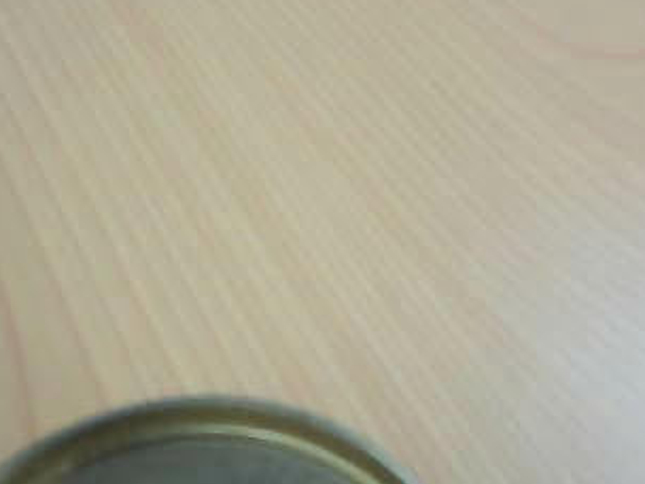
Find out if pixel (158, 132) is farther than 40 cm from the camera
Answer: No
